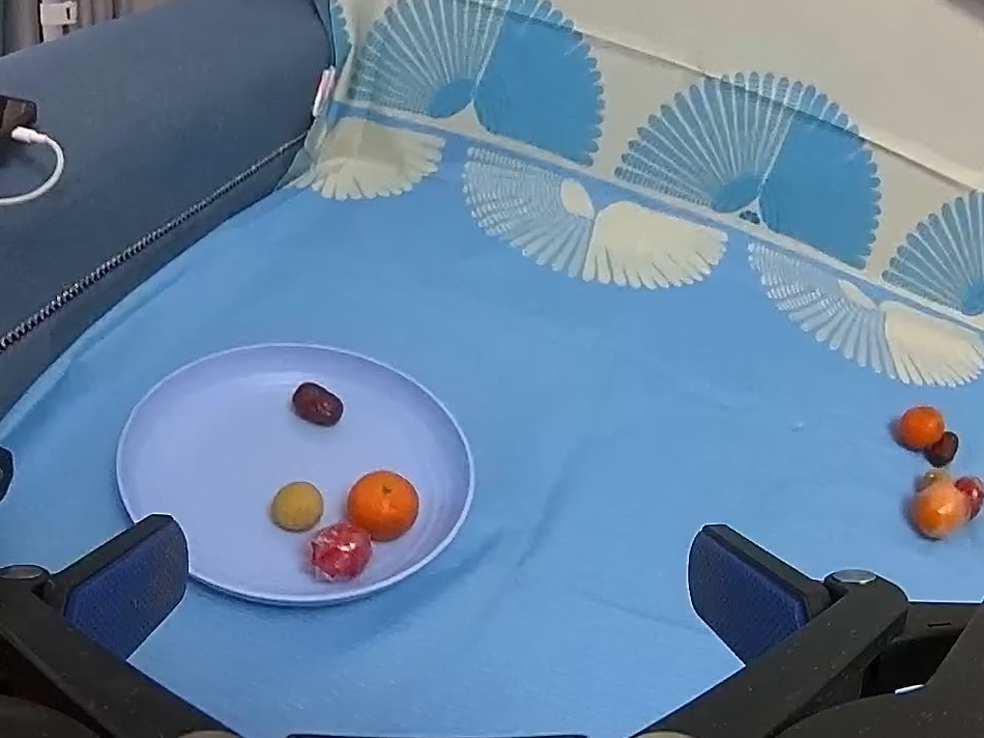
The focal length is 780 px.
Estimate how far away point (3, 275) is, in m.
0.41
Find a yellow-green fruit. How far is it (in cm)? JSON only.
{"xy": [296, 508], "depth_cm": 39.8}
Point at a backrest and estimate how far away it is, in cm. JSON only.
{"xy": [654, 13], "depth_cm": 69.0}
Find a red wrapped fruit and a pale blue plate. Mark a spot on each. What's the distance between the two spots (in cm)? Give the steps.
Red wrapped fruit: at (340, 552), depth ≈ 37.0 cm
Pale blue plate: at (198, 449), depth ≈ 43.8 cm
Gap in the image plane ≈ 10.2 cm
Depth gap = 43.8 − 37.0 = 6.8 cm
Distance = √(gap in the image plane² + depth gap²) = √(10.2² + 6.8²) = 12.3 cm
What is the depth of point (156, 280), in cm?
54.0
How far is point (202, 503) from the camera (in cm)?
40.9
